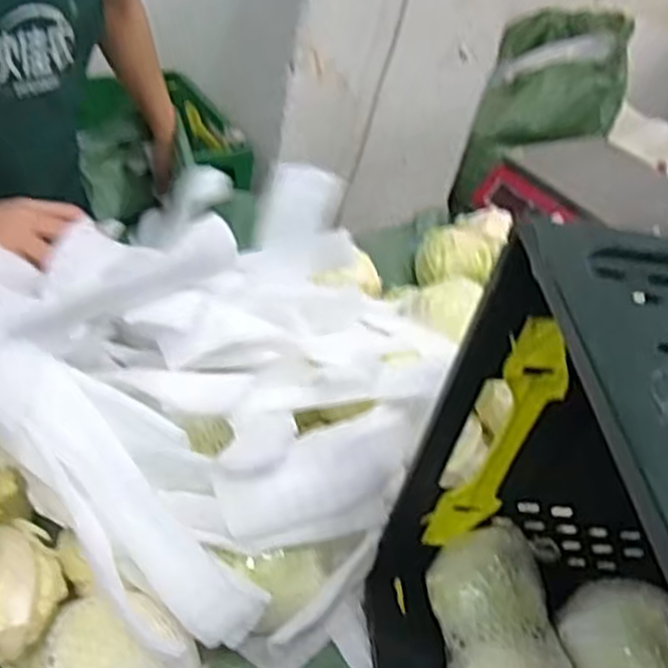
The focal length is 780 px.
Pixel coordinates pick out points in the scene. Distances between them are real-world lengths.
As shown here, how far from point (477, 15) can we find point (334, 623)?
4.092 ft

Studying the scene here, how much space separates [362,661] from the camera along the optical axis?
671 mm

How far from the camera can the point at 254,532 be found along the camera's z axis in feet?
1.97

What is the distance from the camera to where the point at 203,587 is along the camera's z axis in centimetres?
55.6

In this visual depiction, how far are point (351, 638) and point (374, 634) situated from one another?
0.072 ft

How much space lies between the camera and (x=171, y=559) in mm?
558

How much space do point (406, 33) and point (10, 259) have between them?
1.03 m

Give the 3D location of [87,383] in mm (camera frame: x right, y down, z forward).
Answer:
(-192, 41, 580)

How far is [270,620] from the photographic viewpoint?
611 millimetres

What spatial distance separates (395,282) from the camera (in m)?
1.13

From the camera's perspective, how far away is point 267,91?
1.60 m

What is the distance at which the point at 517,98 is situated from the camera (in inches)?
70.23

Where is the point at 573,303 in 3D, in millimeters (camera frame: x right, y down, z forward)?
(120, -9, 451)

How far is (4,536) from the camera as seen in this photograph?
59.6 cm

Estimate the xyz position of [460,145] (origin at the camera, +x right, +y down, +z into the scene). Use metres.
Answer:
(0.232, -0.356, 1.767)
